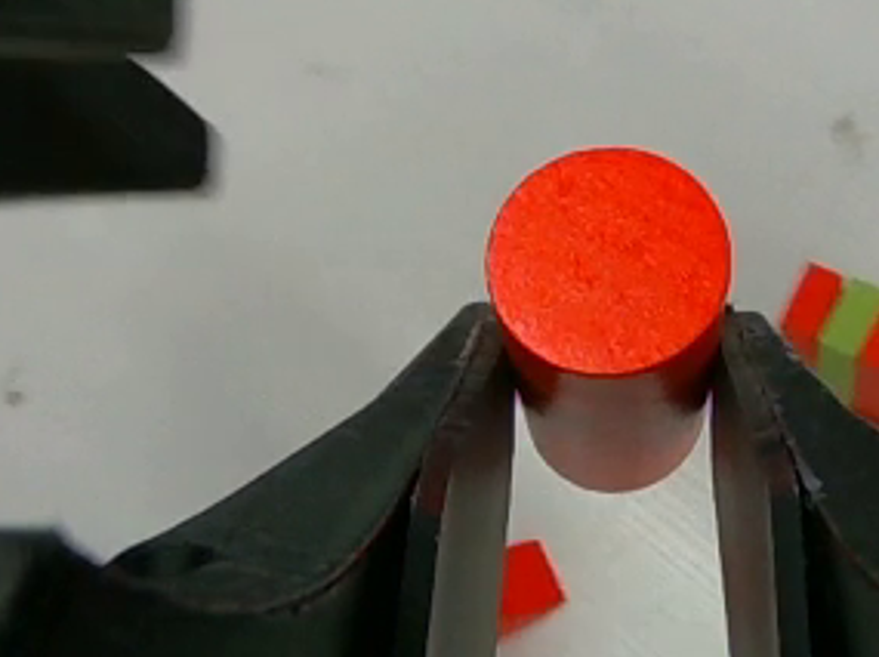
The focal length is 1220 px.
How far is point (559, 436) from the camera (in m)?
0.14
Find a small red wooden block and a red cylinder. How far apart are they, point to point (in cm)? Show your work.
Small red wooden block: pixel (535, 593), depth ≈ 41.7 cm
Red cylinder: pixel (609, 245), depth ≈ 11.9 cm
Gap across the image ≈ 14.2 cm
Depth gap = 41.7 − 11.9 = 29.8 cm
Straight-line distance = √(gap across the image² + depth gap²) = √(14.2² + 29.8²) = 33.0 cm
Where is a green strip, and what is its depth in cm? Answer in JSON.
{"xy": [855, 309], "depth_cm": 38.1}
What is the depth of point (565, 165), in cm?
12.2
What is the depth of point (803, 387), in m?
0.11
